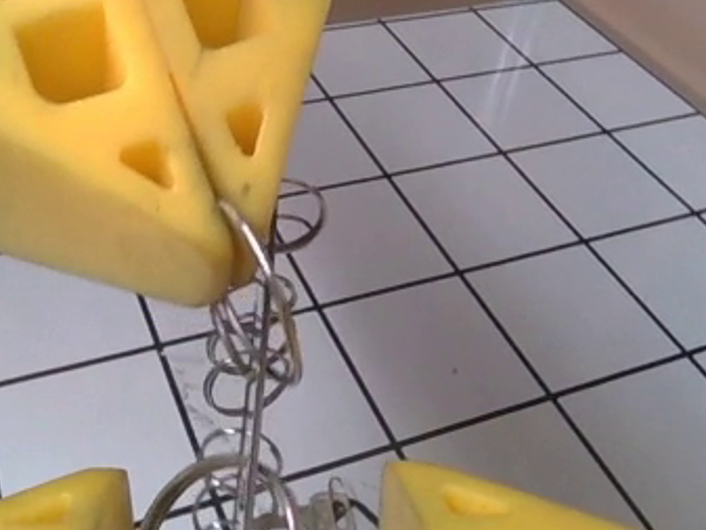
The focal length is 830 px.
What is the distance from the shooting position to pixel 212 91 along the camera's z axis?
3.58 inches

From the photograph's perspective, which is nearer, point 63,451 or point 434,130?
point 63,451

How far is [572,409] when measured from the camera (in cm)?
48.8

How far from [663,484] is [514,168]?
258 millimetres

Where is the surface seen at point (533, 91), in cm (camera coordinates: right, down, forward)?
(15.1, -14.8, 71.9)

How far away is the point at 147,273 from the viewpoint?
0.10m

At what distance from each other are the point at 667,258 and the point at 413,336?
0.20m

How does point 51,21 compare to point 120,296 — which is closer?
point 51,21

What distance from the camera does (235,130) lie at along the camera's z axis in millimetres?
94

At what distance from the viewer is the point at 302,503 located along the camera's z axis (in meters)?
0.42

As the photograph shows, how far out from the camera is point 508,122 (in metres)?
0.68

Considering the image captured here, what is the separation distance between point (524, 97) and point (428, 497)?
66.3cm

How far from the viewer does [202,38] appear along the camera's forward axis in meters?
0.10

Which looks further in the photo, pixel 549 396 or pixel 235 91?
pixel 549 396

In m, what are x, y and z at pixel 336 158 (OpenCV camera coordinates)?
(-0.013, -0.079, 0.612)

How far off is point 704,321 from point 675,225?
0.09 meters

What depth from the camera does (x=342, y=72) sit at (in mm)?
697
